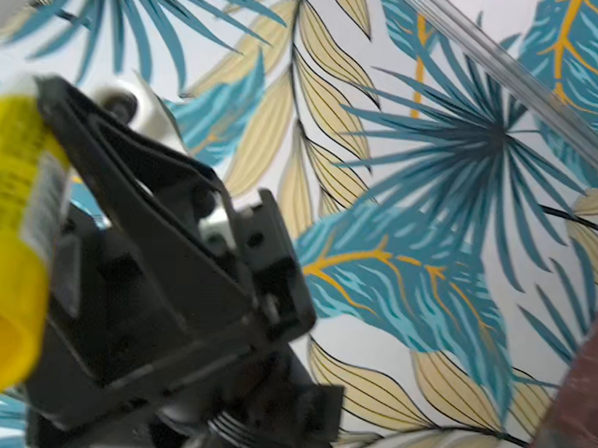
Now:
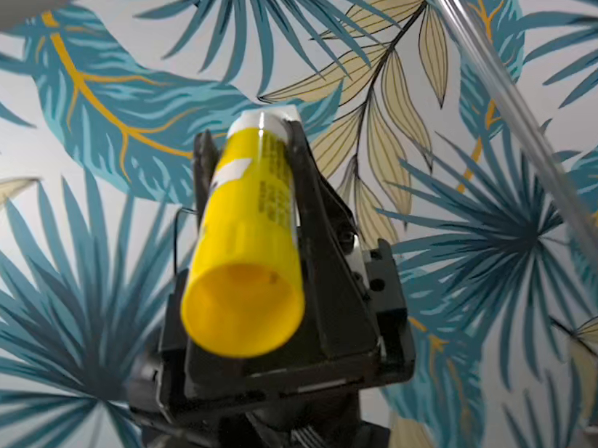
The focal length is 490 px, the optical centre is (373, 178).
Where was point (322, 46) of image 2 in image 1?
[229, 21]
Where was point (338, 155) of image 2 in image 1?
[280, 125]
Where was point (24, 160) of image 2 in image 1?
out of view
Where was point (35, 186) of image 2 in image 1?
out of view
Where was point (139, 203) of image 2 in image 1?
hidden
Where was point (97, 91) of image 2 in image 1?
hidden
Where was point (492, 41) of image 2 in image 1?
out of view
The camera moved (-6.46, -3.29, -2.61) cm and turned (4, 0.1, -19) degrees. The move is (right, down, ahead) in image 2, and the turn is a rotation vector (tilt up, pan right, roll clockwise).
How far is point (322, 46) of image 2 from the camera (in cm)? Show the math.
Match in image 1: (229, 21)
Lens distortion: small, but non-square pixels can throw off triangulation
Estimated depth ≈ 80.5 cm
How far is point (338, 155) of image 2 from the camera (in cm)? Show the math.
Match in image 1: (280, 125)
Lens distortion: small
Without the rotation = (280, 125) rotated by (-4, -0.1, 19) degrees = (296, 131)
Shift in x = 296 - 338 = -42 px
Pixels from centre = 296 - 373 = -77 px
Depth = (focal length × move right - pixels from centre × move ahead) / shift = (490 × (-6.46) - (-77) × (-2.61)) / (-42) = (-3165.4 - 200.97) / (-42) = -3366.37 / (-42) = 80.2 cm
